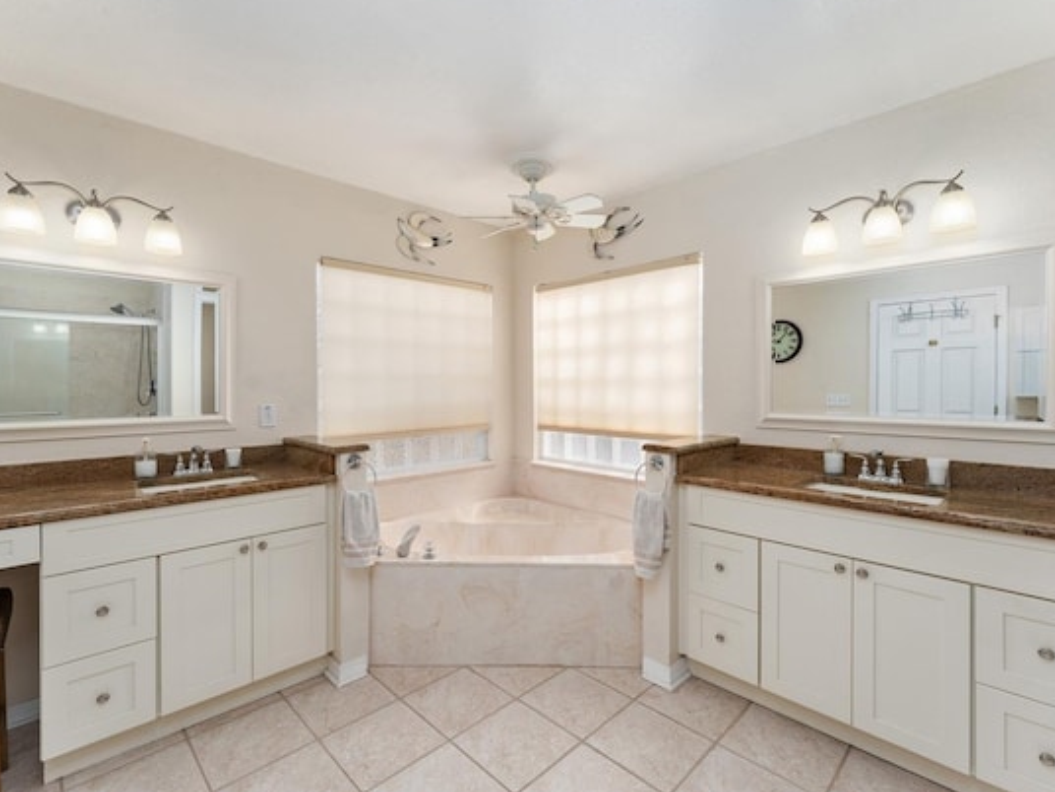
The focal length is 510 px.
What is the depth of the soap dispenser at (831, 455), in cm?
228.1
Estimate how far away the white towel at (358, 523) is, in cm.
230.1
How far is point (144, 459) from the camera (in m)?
2.193
